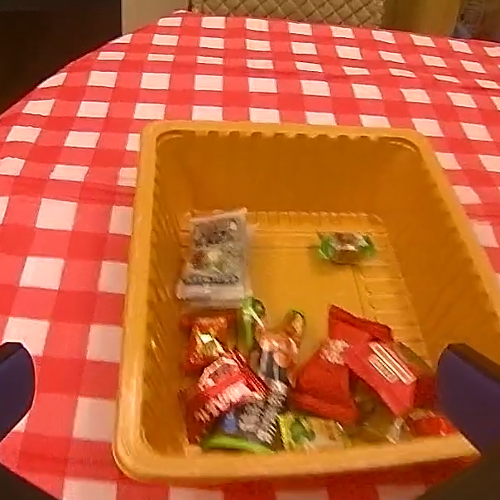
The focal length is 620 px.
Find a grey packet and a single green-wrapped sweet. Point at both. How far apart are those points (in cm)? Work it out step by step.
Grey packet: at (216, 255), depth ≈ 40.1 cm
Single green-wrapped sweet: at (344, 247), depth ≈ 43.6 cm
Offset across the image ≈ 9.1 cm
Depth offset = 43.6 − 40.1 = 3.5 cm
Distance = √(offset across the image² + depth offset²) = √(9.1² + 3.5²) = 9.7 cm
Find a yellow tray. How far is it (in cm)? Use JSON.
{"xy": [295, 156], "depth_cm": 46.2}
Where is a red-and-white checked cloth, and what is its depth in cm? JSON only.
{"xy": [419, 106], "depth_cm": 63.2}
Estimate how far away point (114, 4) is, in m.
2.748
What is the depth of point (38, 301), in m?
0.394
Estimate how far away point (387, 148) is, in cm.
46.5
